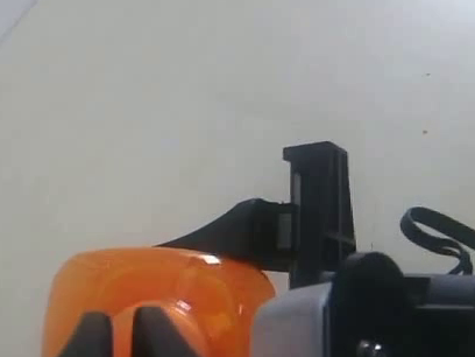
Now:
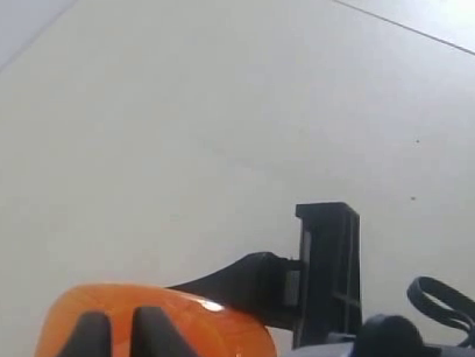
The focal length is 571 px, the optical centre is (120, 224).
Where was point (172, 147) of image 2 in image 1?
[168, 103]
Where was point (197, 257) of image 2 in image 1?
[200, 207]
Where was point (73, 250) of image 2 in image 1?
[80, 212]
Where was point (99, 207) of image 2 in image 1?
[101, 168]
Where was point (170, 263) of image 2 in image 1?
[174, 215]
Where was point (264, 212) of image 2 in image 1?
[263, 157]
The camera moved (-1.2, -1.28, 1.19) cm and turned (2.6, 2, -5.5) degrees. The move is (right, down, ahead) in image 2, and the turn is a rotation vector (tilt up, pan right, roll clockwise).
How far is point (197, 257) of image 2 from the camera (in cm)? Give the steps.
Match in image 1: (200, 207)
Lens distortion: small
Without the rotation = (200, 207) rotated by (-2.6, -2, 5.5) degrees = (180, 240)
Disparity in x = 180 - 197 = -17 px
Pixels from centre = 180 - 120 = 60 px
Depth = (focal length · move right - pixels from centre · move ahead) / disparity = (571 · (-1.2) - 60 · 1.19) / (-17) = (-685.2 - 71.4) / (-17) = -756.6 / (-17) = 44.5 cm
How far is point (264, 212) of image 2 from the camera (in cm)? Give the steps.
Match in image 1: (263, 157)
Lens distortion: small
Without the rotation = (263, 157) rotated by (-2.6, -2, 5.5) degrees = (246, 196)
Disparity in x = 246 - 264 = -18 px
Pixels from centre = 246 - 120 = 126 px
Depth = (focal length · move right - pixels from centre · move ahead) / disparity = (571 · (-1.2) - 126 · 1.19) / (-18) = (-685.2 - 149.94) / (-18) = -835.14 / (-18) = 46.4 cm
